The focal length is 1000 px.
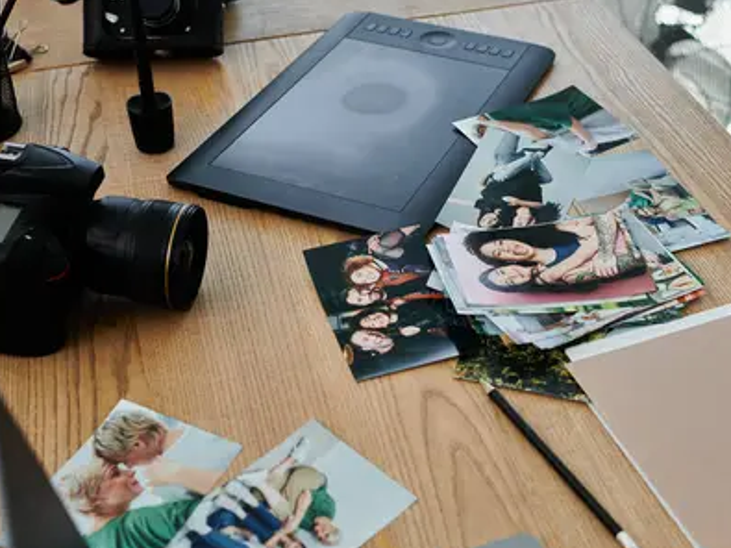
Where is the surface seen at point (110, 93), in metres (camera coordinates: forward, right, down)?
(1.26, -0.32, -0.22)

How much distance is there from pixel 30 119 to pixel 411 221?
504mm

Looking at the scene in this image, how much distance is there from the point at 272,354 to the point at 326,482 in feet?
0.51

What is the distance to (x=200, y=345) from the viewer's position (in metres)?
0.90

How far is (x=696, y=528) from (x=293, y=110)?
0.68 m

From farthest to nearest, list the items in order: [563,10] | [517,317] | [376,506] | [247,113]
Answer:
1. [563,10]
2. [247,113]
3. [517,317]
4. [376,506]

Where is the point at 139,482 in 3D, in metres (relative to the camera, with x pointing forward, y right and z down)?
(0.78, -0.18, 0.16)

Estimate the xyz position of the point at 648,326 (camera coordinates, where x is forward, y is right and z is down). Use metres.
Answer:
(0.90, 0.26, 0.05)

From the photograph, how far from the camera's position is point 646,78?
125 cm

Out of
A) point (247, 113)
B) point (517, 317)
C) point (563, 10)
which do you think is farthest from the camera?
point (563, 10)

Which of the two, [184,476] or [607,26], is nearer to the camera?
[184,476]

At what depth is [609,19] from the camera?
54.3 inches

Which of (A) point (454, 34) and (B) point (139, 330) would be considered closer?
(B) point (139, 330)

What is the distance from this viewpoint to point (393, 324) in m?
0.91

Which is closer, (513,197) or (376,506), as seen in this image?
(376,506)

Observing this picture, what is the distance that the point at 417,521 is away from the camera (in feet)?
2.45

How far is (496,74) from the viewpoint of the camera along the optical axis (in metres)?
1.24

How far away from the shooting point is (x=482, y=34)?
1327mm

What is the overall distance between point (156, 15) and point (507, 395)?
717 mm

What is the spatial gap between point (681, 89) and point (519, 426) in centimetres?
60

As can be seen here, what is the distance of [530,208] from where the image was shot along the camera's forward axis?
1.03 meters

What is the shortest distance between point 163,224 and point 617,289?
16.5 inches

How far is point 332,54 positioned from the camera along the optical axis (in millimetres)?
1289
